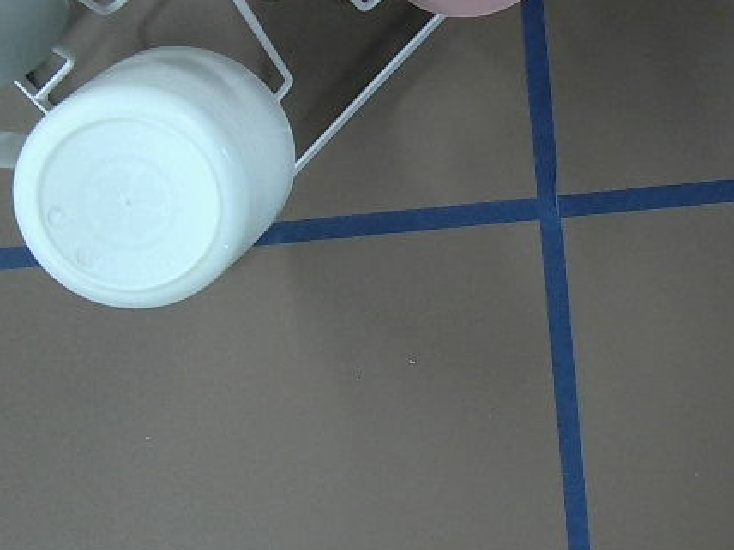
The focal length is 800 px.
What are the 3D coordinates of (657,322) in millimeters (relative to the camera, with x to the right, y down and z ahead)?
(128, 21, 347)

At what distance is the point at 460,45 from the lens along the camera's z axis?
0.344 metres

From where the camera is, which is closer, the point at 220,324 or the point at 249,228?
the point at 249,228

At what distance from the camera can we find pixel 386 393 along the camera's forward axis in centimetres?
36.2

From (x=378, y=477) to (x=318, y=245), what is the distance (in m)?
0.108

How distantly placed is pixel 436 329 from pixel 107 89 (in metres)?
0.199

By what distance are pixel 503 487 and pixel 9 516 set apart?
0.752 ft

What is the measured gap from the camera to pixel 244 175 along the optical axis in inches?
8.14

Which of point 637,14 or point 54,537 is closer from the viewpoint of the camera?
point 637,14

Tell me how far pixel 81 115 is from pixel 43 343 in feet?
0.683

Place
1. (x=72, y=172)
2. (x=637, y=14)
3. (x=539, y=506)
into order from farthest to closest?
(x=539, y=506) → (x=637, y=14) → (x=72, y=172)

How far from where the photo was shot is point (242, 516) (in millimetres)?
375

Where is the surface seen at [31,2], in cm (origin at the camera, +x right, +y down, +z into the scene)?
(-10.8, -8.8, 26.0)

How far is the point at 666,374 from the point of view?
0.349 metres

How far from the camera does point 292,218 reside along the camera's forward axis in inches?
14.12

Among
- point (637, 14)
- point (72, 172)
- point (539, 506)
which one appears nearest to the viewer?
point (72, 172)

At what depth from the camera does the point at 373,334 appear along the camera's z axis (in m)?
0.360

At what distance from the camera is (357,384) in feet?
1.192

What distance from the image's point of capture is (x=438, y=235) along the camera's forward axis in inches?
13.90

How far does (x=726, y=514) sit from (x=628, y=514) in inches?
1.70

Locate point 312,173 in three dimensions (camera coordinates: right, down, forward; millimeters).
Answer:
(-24, -45, 356)

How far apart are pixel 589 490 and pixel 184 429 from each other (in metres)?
0.185

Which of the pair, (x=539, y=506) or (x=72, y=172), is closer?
(x=72, y=172)
